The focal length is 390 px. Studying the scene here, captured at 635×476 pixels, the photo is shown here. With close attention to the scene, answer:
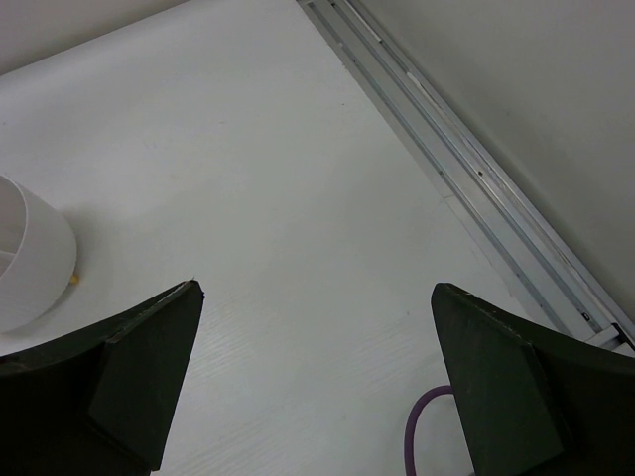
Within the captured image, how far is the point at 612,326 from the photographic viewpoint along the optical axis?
1.260 ft

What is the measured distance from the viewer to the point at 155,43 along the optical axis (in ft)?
1.808

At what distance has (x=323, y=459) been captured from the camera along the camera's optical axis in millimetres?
338

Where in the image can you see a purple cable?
(410, 430)

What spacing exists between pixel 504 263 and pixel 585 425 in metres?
0.384

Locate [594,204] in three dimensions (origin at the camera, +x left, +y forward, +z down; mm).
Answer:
(-304, 419, -34)

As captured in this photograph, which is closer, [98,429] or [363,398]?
[98,429]

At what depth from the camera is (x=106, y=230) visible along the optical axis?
1.445 ft

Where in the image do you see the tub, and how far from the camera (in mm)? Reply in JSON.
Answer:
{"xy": [30, 260], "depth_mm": 345}

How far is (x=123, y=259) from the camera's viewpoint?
1.395ft

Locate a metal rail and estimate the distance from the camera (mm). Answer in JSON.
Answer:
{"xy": [465, 179], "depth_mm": 459}

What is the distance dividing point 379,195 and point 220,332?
22.1 centimetres

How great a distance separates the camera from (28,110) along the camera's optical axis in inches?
20.36

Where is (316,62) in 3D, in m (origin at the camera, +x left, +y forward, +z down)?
(-0.003, 0.517, -0.230)

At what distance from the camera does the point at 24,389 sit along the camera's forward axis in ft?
0.202

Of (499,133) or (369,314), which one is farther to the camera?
(499,133)

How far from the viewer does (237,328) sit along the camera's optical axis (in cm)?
38.8

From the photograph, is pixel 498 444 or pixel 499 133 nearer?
pixel 498 444

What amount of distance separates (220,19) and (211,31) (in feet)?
0.085
